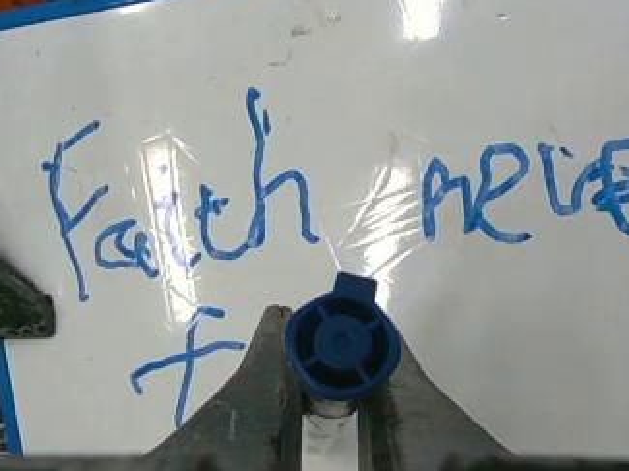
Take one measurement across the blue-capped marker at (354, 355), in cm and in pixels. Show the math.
Physical size ≈ 1.4 cm
Opposite edges: (295, 368), (399, 347)
Apparent size = √((399 − 295)² + (368 − 347)²) = 106 px
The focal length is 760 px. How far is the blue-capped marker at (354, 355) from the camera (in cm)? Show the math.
Distance from the camera = focal length × physical size / apparent size = 760 × 1.4 / 106 = 10.0 cm
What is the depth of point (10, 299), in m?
0.256
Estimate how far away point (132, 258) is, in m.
0.250
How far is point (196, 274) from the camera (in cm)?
24.3
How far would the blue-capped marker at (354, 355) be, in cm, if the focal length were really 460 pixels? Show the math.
Distance from the camera = focal length × physical size / apparent size = 460 × 1.4 / 106 = 6.1 cm
